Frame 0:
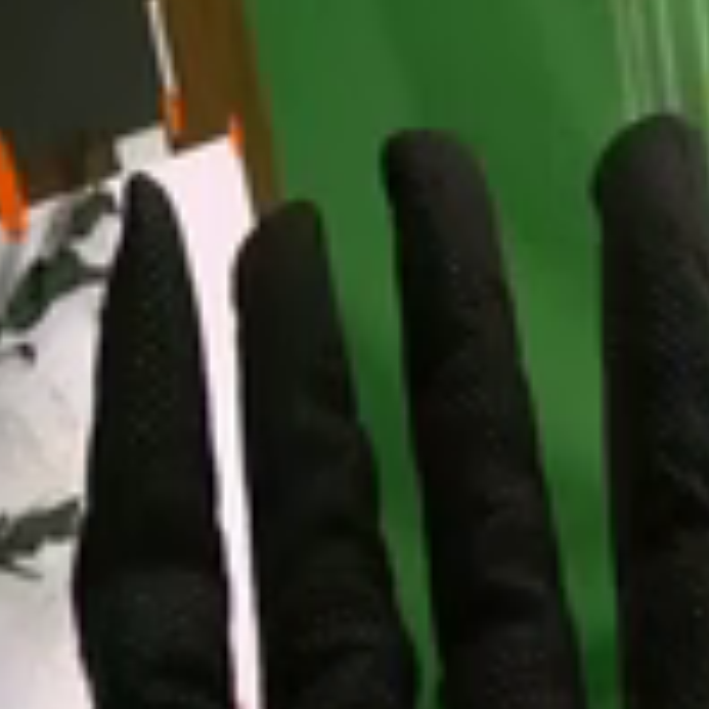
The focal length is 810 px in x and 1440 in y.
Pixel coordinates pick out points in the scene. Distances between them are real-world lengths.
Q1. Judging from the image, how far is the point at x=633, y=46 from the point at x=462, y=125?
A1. 0.9 feet

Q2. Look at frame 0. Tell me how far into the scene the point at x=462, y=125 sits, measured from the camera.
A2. 4.3 feet

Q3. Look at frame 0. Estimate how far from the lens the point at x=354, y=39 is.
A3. 4.4 feet

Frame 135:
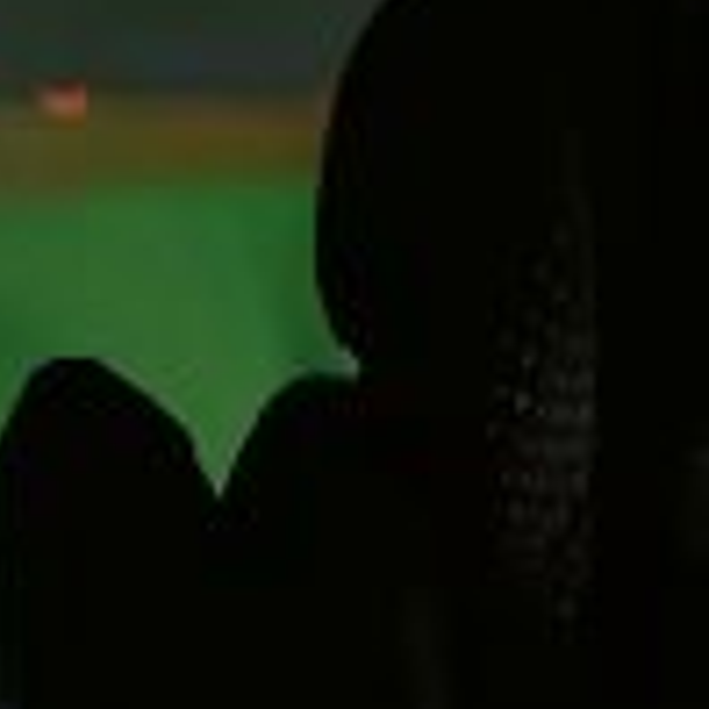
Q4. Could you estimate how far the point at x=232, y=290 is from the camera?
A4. 4.4 feet

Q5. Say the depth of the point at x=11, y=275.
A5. 4.0 feet

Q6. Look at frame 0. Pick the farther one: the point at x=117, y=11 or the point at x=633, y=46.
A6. the point at x=633, y=46

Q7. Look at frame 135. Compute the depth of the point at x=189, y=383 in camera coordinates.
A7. 4.3 feet

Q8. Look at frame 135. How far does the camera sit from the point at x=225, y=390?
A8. 4.4 feet

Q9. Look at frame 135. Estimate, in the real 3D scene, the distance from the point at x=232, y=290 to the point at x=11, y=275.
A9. 1.1 feet

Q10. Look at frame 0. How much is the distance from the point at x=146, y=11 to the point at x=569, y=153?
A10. 3.3 feet

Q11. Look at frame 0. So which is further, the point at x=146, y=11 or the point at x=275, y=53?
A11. the point at x=275, y=53

